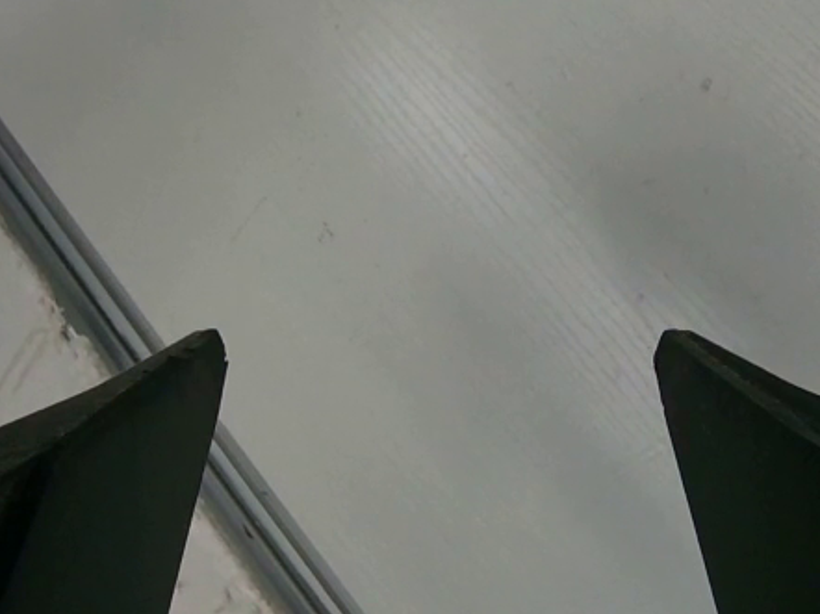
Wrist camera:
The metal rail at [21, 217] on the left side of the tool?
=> Yes
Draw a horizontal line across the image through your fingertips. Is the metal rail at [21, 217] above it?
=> Yes
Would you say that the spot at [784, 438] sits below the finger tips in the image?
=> Yes
